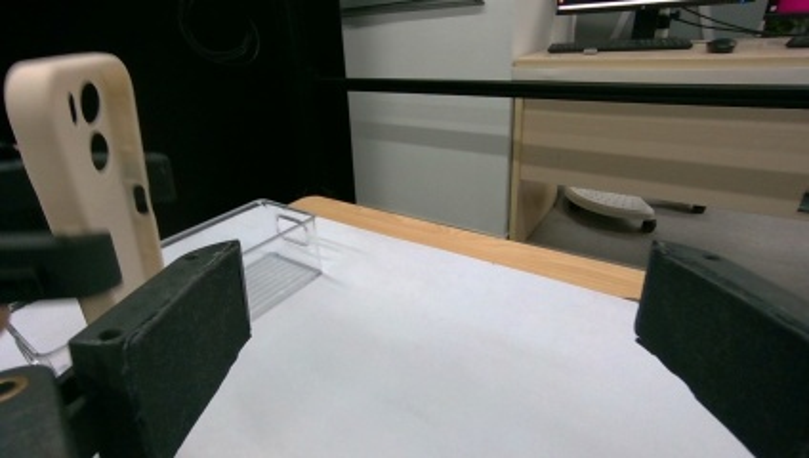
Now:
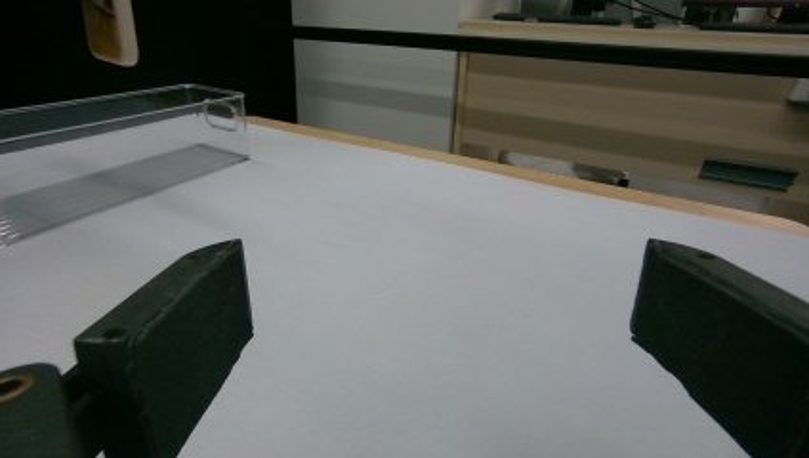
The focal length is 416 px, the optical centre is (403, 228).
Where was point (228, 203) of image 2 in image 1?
[306, 343]
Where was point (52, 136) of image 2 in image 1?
hidden
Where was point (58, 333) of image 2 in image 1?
out of view
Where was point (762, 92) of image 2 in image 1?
out of view
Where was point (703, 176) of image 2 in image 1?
[802, 210]
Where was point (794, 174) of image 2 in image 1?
out of view
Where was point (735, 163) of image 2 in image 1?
out of view
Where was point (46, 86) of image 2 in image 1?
hidden
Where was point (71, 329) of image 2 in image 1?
out of view
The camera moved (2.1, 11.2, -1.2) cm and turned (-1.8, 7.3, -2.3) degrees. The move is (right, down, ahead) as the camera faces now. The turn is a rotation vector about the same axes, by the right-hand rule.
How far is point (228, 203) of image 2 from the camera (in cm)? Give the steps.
Match in image 1: (306, 343)
Lens distortion: small
With the camera's turn undone = (306, 343) rotated by (1.8, -7.3, 2.3) degrees = (245, 328)
Disparity in y = 328 - 203 = 125 px
Pixels from centre = 328 - 228 = 100 px
Depth = (focal length * move down - pixels from centre * move ahead) / disparity = (416 * 11.2 - 100 * (-1.2)) / 125 = (4659.2 - (-120)) / 125 = 4779.2 / 125 = 38.2 cm
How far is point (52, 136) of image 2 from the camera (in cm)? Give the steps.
Match in image 1: hidden, so can't triangulate
Estimated depth: about 31.3 cm
